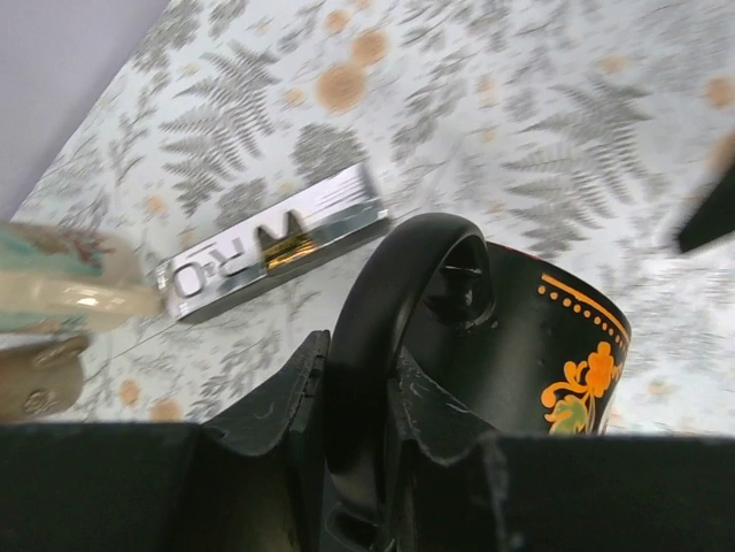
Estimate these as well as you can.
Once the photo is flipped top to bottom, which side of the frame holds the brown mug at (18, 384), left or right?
Left.
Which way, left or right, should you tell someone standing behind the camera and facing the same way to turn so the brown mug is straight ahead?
Left.
